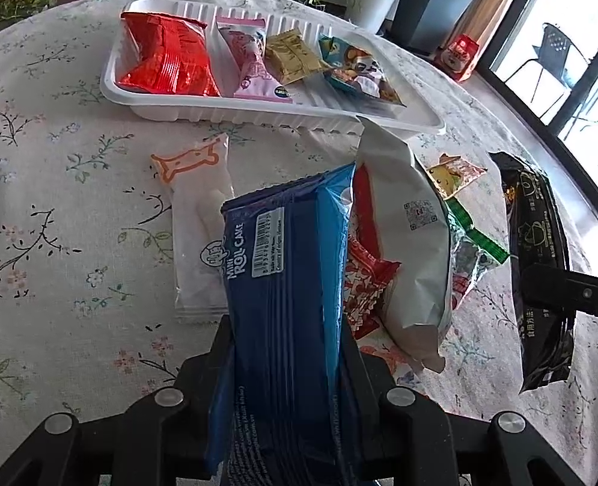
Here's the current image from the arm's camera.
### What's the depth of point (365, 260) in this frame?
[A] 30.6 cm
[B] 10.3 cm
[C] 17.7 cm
C

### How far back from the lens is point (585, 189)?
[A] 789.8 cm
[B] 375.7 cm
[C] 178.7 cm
C

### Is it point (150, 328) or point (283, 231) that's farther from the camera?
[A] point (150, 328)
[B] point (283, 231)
A

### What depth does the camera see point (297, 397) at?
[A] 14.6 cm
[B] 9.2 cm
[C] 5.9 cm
B

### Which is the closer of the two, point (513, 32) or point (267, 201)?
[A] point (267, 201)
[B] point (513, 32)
A

